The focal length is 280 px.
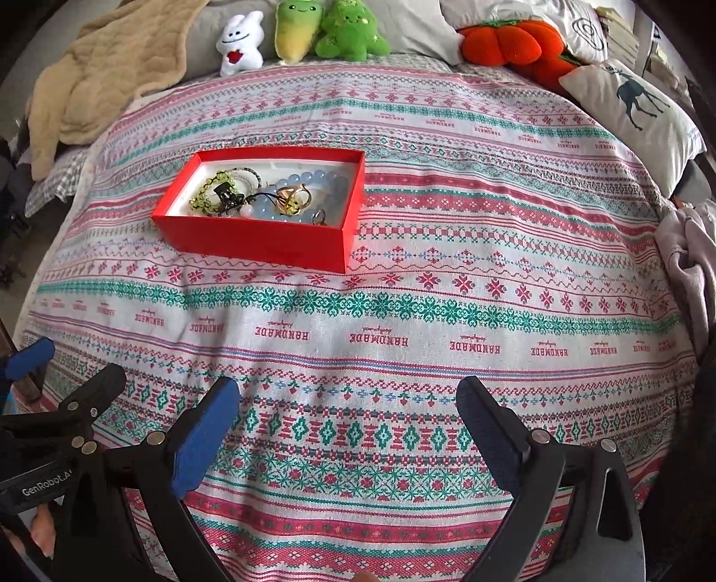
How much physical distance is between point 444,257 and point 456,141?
199 millimetres

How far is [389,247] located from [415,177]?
95mm

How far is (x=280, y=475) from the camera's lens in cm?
14.3

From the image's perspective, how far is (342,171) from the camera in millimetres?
219

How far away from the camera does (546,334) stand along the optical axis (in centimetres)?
18.6

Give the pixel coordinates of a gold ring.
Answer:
(292, 196)

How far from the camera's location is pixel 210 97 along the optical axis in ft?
1.133

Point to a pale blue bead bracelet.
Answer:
(326, 186)

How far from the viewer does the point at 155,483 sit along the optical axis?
4.6cm

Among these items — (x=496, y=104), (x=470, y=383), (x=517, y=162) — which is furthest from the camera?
(x=496, y=104)

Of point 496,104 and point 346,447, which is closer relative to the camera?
point 346,447

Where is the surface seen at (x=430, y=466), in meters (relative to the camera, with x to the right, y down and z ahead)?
(0.050, 0.103, 0.146)

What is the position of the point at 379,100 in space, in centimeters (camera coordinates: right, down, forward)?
(4.2, -29.3, 32.0)

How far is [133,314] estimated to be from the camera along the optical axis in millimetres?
206

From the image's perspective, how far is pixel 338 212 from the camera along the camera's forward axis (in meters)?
0.201

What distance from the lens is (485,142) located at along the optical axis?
29.8cm

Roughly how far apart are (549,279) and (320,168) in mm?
232

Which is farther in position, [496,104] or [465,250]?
[496,104]

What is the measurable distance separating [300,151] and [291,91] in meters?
0.233
